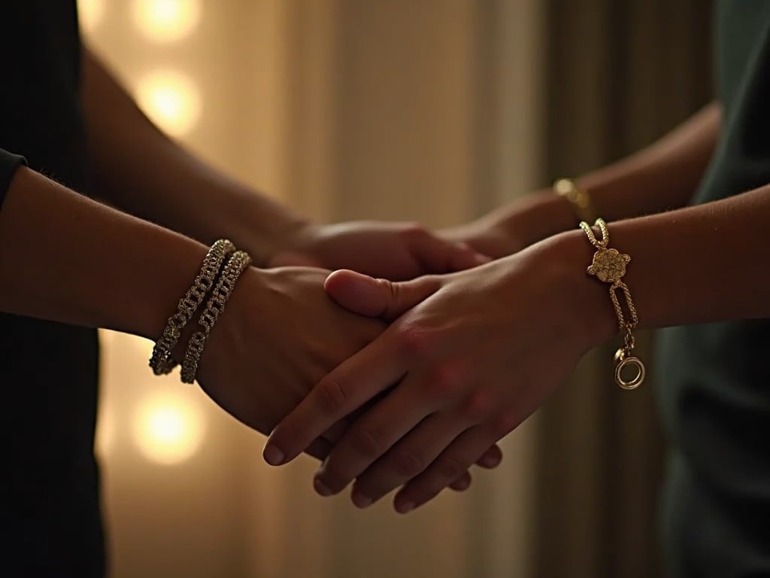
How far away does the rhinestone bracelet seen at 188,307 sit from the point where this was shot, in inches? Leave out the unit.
24.2

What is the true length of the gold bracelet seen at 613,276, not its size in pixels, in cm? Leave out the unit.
8.1

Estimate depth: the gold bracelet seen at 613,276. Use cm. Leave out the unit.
62.2

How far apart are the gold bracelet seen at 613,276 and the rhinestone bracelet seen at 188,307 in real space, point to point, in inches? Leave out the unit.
7.9

